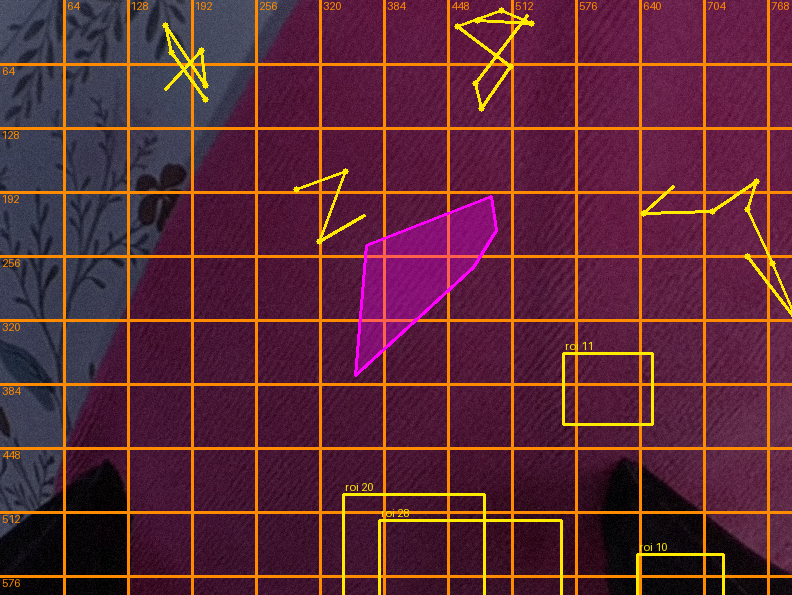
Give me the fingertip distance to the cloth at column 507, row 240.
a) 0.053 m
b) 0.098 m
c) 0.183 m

a) 0.053 m

